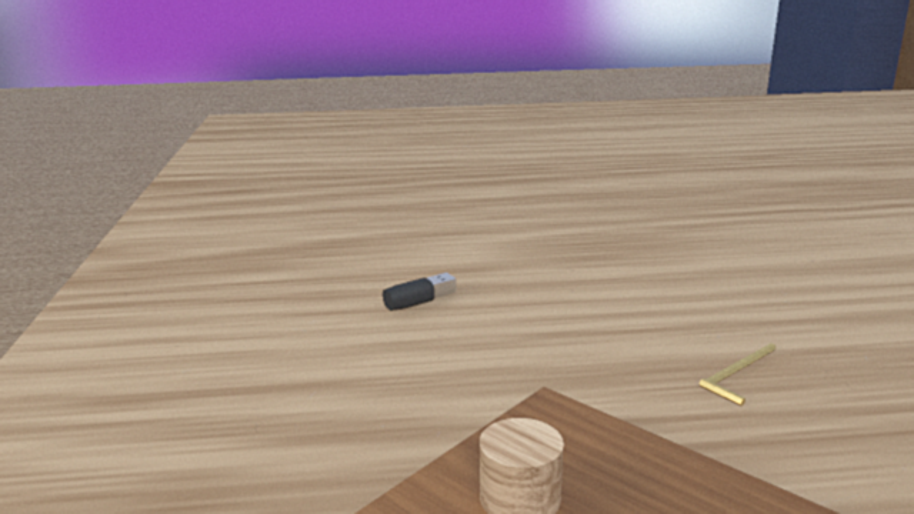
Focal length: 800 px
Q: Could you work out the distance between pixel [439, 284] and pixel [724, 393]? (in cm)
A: 13.0
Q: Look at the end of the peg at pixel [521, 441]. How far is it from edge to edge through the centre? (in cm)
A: 2.1
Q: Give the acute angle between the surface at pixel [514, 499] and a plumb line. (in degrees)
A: 0
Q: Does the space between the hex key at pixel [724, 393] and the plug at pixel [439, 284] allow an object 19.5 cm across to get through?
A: no
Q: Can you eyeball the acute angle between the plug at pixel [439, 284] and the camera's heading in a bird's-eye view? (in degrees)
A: 58
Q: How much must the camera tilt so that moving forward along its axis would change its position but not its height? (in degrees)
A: 22
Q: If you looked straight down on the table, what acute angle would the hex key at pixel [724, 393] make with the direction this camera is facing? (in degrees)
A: 52
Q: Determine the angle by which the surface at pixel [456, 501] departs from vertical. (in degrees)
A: 90
